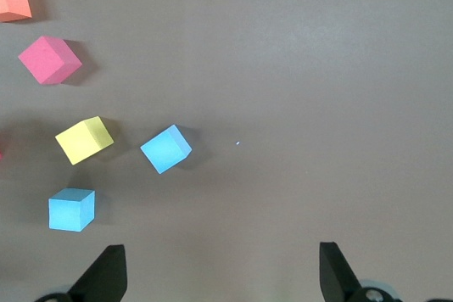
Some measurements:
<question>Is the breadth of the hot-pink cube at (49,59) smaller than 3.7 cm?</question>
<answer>nope</answer>
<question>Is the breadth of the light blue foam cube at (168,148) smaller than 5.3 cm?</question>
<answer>nope</answer>
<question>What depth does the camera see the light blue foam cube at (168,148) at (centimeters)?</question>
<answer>58.1 cm, roughly.</answer>
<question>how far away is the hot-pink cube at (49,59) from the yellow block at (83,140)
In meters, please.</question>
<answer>My estimate is 0.149 m.</answer>
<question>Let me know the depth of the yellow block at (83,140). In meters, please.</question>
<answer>The depth is 0.581 m.</answer>
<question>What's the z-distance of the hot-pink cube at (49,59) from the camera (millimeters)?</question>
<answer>Roughly 560 mm from the viewpoint.</answer>
